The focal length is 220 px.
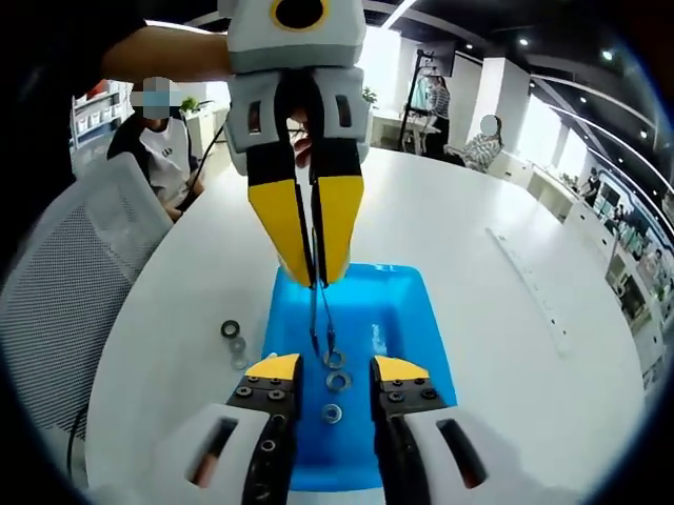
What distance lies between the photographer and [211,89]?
2830mm

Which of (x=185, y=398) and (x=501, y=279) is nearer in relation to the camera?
(x=185, y=398)

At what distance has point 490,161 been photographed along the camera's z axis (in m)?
1.67

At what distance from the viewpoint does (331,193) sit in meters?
0.09

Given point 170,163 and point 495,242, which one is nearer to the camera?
point 495,242

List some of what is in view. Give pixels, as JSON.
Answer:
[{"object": "tweezers", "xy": [313, 305]}]

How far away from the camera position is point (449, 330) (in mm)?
205

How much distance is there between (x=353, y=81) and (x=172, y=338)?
0.845ft

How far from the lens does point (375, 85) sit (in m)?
2.84

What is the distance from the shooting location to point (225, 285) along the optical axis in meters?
0.22

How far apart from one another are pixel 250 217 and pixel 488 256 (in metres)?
0.39

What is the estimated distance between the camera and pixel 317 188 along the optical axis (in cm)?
9.3

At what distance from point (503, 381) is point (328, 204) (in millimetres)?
241

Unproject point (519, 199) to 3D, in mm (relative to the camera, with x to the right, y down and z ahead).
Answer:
(670, -214, 604)

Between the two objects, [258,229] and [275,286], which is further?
[258,229]

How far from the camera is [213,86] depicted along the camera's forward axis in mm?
2801

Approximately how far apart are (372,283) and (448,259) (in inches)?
6.26

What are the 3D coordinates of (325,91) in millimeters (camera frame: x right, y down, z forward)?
(-7, -94, 100)
